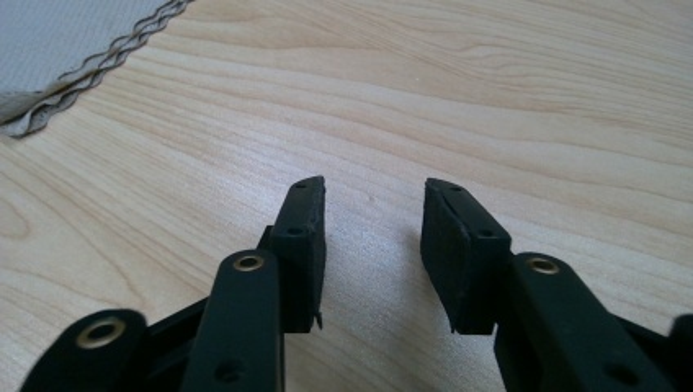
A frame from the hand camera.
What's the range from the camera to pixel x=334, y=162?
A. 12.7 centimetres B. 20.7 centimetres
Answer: A. 12.7 centimetres
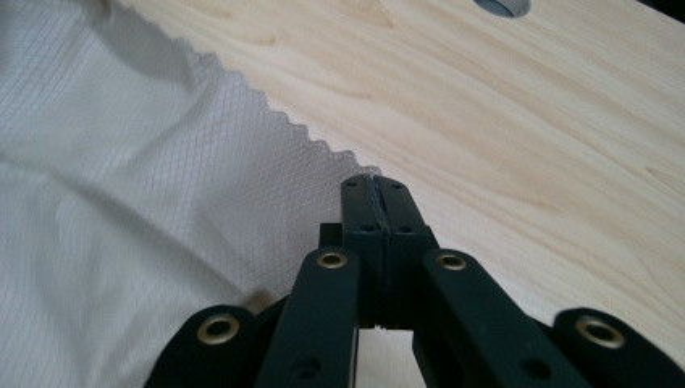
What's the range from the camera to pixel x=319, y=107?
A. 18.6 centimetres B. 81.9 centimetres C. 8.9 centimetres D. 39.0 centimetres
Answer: A. 18.6 centimetres
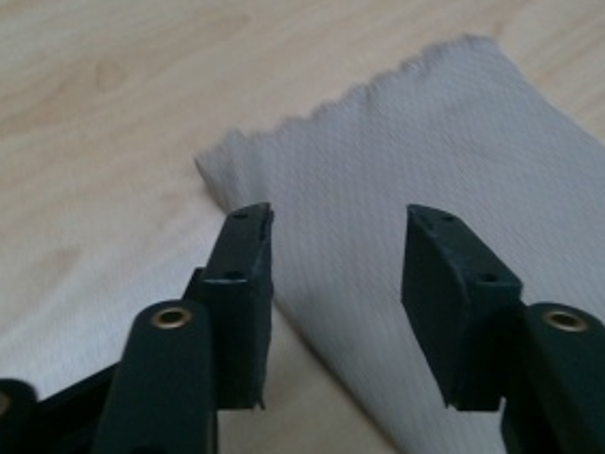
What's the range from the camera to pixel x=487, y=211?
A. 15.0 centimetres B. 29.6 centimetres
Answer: A. 15.0 centimetres
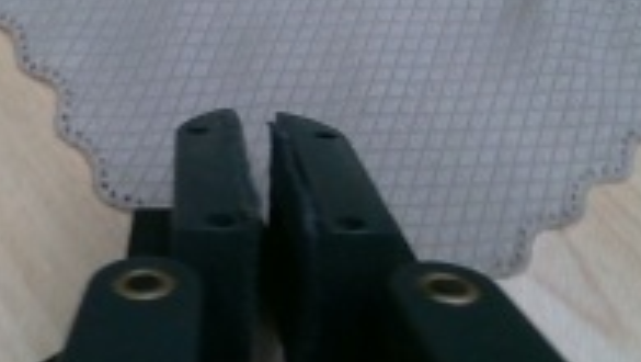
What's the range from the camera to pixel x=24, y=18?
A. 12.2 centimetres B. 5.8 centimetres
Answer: A. 12.2 centimetres
